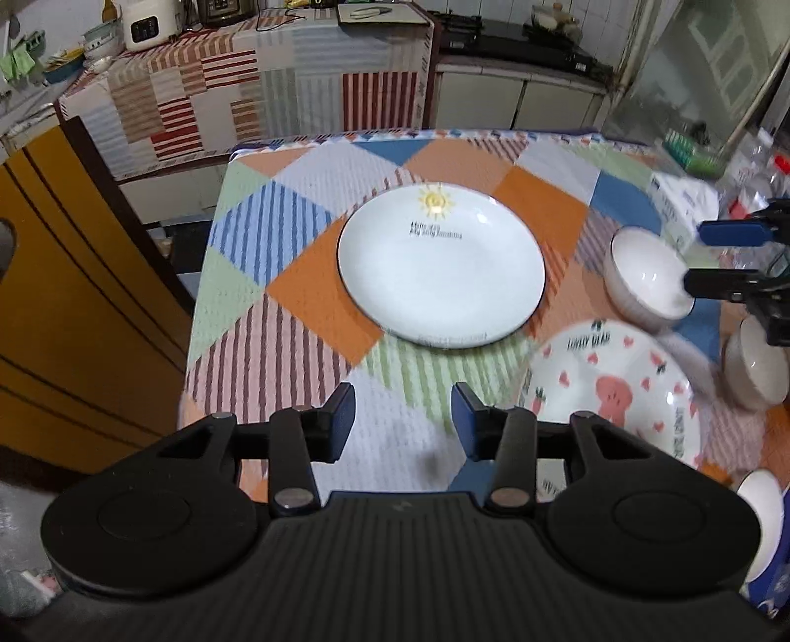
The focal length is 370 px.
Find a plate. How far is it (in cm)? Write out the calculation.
Position in the image: (437, 261)
Endpoints: (342, 232), (540, 298)
Apparent size = √((540 − 342)² + (298 − 232)²) = 209 px
True size ≈ 19.8 cm
Depth = focal length × true size ÷ apparent size = 370 × 19.8 ÷ 209 = 35.1 cm
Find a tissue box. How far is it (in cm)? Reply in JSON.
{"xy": [684, 204], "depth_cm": 40.1}
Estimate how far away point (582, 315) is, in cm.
35.1
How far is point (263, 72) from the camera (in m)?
0.935
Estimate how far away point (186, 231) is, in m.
1.379
